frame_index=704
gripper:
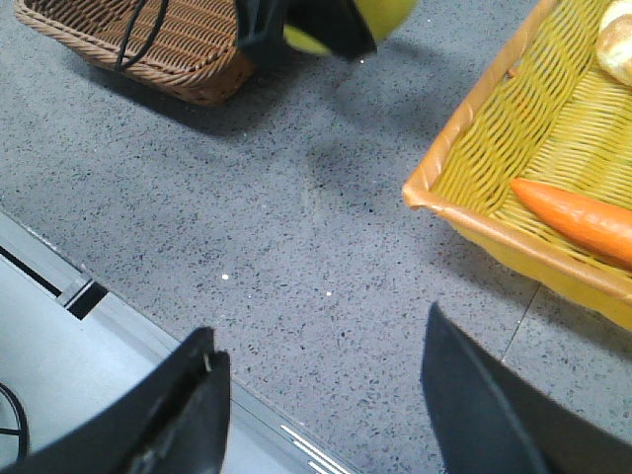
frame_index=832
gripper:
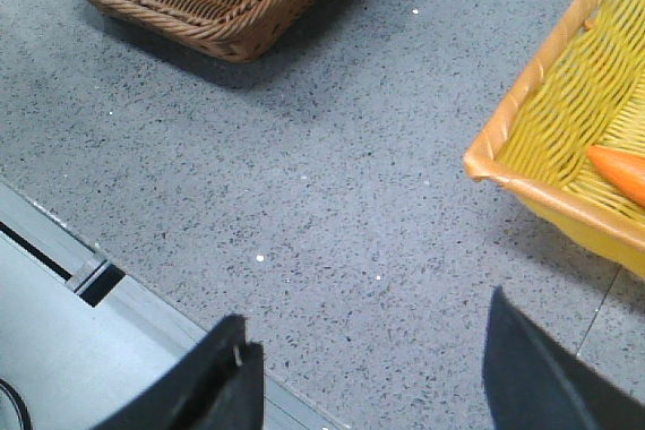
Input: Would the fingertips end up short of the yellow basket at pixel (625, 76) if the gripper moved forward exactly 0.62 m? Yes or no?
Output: no
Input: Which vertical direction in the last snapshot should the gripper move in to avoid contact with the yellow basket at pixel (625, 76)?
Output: down
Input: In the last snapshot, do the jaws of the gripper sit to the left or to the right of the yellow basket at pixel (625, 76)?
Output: left
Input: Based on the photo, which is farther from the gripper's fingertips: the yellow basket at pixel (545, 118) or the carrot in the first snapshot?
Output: the yellow basket
